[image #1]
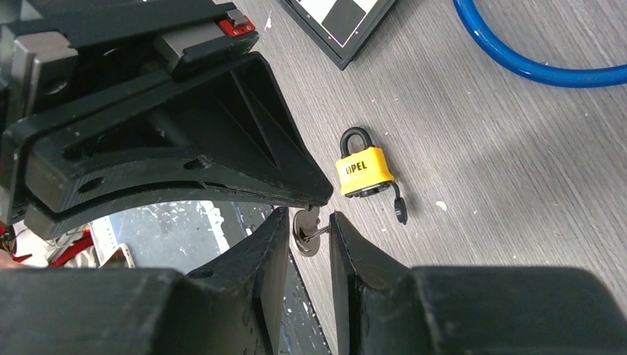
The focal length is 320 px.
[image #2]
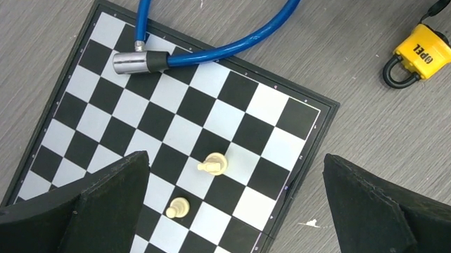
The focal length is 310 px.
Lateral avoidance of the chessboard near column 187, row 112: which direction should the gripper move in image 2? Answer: right
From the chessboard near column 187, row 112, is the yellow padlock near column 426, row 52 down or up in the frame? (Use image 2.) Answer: up
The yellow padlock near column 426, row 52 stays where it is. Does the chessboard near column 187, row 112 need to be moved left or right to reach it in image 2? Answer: right
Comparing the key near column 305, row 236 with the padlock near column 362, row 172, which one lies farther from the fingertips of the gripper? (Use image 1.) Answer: padlock
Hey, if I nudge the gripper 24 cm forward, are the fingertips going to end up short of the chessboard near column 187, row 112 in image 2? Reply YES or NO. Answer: NO
